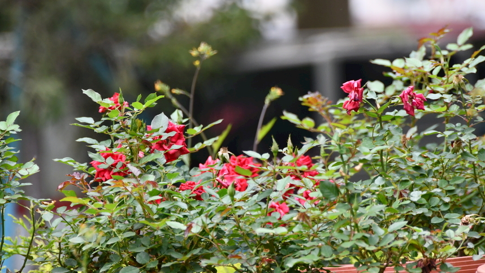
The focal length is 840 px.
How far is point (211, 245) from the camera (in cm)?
134.7
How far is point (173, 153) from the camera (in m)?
1.420
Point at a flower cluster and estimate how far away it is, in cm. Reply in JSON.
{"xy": [233, 171], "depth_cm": 150.8}
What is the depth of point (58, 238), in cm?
143.2
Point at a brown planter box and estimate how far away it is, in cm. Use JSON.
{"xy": [456, 263], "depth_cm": 146.0}
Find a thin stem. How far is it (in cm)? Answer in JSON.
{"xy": [191, 99], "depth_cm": 177.5}
